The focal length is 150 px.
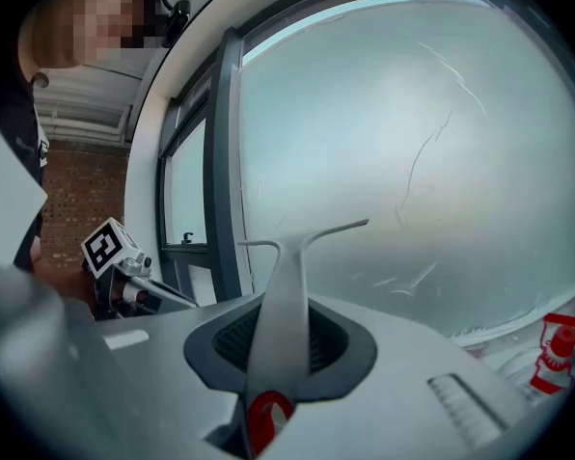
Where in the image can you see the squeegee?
(286, 269)

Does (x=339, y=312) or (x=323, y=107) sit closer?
(x=339, y=312)

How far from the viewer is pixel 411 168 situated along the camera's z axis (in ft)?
0.807

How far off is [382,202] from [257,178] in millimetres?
387

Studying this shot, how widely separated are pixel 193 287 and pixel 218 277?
735 mm

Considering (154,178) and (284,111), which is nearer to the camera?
(284,111)

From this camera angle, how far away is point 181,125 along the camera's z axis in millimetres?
667

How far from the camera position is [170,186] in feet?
3.185

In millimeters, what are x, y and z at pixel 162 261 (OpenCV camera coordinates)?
(-1010, 271, 967)

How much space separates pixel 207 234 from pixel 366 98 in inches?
24.45

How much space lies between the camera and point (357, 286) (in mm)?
329

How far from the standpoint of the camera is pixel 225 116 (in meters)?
0.464

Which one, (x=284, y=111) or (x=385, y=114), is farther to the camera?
(x=284, y=111)

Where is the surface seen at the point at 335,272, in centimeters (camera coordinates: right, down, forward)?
(12.1, 10.9, 35.8)

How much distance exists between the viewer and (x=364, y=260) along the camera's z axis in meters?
0.319

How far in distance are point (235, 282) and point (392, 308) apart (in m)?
0.455

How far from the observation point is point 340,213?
343 millimetres

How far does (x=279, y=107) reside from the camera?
0.412m
